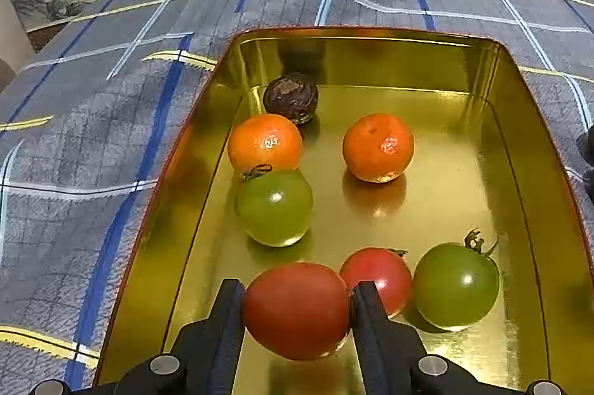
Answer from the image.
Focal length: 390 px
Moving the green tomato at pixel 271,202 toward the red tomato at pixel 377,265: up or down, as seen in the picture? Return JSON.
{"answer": "down"}
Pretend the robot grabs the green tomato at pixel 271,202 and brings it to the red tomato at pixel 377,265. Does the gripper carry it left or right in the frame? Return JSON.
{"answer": "right"}
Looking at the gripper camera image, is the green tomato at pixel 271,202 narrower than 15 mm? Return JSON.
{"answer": false}
